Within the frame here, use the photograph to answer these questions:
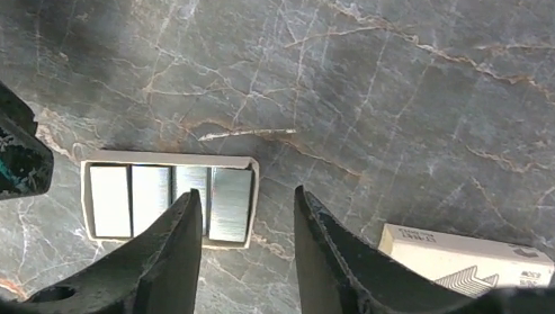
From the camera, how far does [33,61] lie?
16.0cm

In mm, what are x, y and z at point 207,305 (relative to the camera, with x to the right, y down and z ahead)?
(-27, 58, 189)

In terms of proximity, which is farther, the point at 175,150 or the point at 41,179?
the point at 175,150

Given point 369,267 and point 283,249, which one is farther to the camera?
point 283,249

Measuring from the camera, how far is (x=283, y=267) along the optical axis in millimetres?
183

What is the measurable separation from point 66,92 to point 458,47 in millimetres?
131

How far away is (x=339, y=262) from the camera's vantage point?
9.0cm

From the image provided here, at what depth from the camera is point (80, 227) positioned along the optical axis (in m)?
0.179

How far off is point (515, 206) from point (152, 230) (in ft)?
0.421

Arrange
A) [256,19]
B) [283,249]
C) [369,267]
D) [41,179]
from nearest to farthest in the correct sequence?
[369,267] < [41,179] < [256,19] < [283,249]

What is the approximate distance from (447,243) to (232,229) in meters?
0.073

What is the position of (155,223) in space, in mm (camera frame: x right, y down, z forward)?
(-29, 16, 113)

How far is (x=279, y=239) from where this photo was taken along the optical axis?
0.588ft

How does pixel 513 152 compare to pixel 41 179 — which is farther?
pixel 513 152

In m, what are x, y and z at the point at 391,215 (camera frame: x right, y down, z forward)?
(0.040, 0.021, 0.175)

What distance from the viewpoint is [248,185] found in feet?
0.533

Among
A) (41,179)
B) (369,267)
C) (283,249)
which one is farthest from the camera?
(283,249)

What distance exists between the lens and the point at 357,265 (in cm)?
9.0

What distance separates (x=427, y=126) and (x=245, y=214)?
0.222 feet

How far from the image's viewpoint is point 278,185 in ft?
0.566

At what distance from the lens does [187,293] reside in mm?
113

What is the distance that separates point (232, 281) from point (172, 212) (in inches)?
2.82
